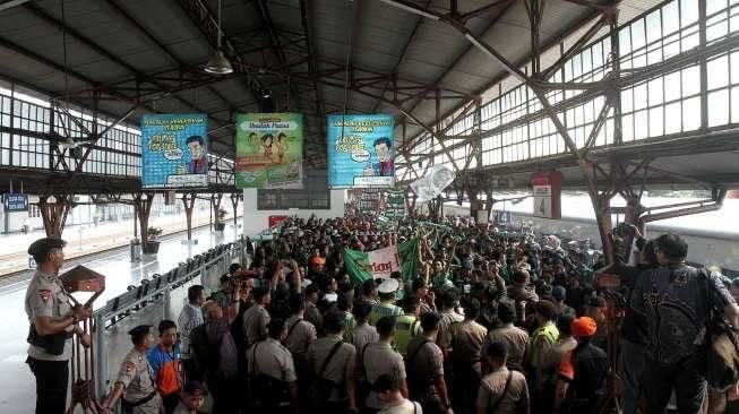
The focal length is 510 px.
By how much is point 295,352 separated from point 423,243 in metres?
5.73

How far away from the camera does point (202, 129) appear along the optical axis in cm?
1211

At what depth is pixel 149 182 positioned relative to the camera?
11.9m

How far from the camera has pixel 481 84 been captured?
14547mm

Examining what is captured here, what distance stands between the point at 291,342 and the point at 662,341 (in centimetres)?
296

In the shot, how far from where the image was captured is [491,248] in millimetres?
11516

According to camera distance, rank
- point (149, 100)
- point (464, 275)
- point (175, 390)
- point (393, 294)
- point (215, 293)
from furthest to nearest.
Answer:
point (149, 100)
point (464, 275)
point (215, 293)
point (393, 294)
point (175, 390)

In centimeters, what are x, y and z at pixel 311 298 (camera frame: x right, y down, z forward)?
(-63, 100, 555)

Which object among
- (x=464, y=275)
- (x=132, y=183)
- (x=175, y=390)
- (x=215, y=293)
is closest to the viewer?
(x=175, y=390)

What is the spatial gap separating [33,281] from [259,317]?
6.47 ft

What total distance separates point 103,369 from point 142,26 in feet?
28.8

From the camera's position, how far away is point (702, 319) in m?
3.14

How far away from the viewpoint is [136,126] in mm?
21406

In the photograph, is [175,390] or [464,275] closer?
[175,390]

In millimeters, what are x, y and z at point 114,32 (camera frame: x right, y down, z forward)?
(-5384, -3697, 10711)

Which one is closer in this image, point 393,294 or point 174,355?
point 174,355

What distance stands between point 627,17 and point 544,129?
17.9 ft

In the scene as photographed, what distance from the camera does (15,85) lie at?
1271cm

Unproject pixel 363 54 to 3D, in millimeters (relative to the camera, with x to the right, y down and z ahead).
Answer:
(-149, -4005, 13328)

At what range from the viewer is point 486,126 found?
19.1m

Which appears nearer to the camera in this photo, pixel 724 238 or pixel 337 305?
pixel 337 305

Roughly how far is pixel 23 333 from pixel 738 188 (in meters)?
12.8

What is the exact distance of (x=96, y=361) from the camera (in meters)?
4.45
